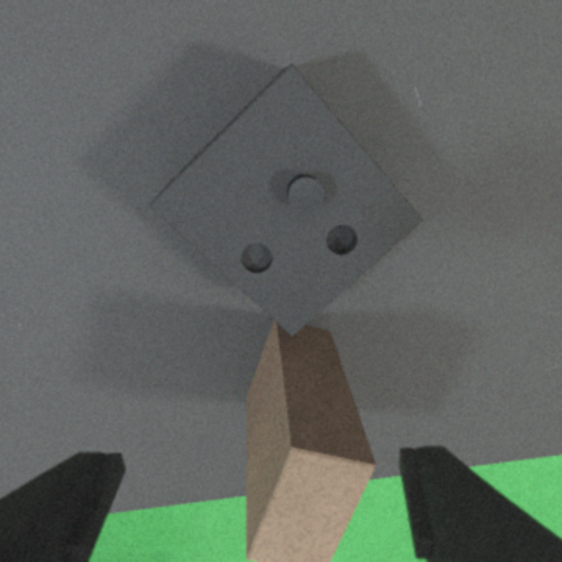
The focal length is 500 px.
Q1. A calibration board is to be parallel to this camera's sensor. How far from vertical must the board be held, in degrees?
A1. 69 deg

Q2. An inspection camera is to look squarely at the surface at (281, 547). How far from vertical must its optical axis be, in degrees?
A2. 0 deg

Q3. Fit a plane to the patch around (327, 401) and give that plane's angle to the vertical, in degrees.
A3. 0 deg

